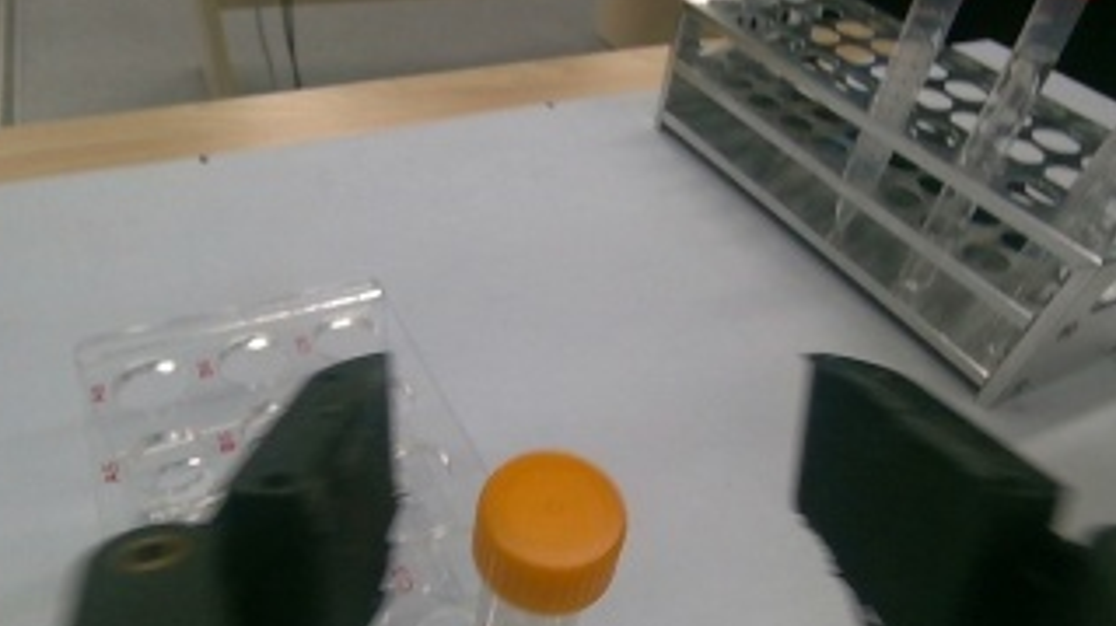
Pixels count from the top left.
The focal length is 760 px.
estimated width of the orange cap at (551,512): 2.0 centimetres.
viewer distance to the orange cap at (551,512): 10.3 centimetres.
